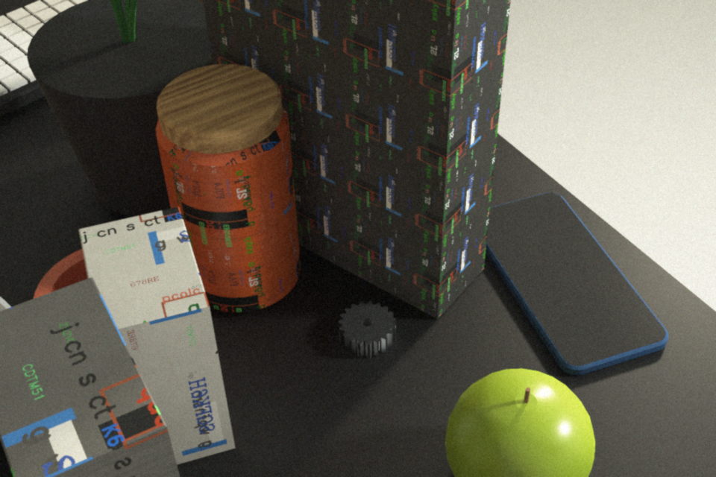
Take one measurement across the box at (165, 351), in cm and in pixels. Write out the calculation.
Actual size ~ 14.7 cm
Endpoints: (126, 219), (198, 458)
Size in pixels = sqrt((198 - 126)**2 + (458 - 219)**2) = 250 px
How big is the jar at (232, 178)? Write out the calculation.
Actual size ~ 16.2 cm
Endpoints: (210, 66), (258, 308)
Size in pixels = sqrt((258 - 210)**2 + (308 - 66)**2) = 247 px
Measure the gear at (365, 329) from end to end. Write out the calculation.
Actual size ~ 3.6 cm
Endpoints: (338, 329), (395, 329)
Size in pixels = 395 - 338 = 57 px
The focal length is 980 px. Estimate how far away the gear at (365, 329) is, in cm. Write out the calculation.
Distance from the camera = focal length * actual size / size in pixels = 980 * 3.6 / 57 = 61.9 cm
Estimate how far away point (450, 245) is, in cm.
61.7
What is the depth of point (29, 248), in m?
0.711
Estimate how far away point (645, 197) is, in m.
1.911
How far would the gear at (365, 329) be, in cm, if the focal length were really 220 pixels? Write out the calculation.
Distance from the camera = focal length * actual size / size in pixels = 220 * 3.6 / 57 = 13.9 cm
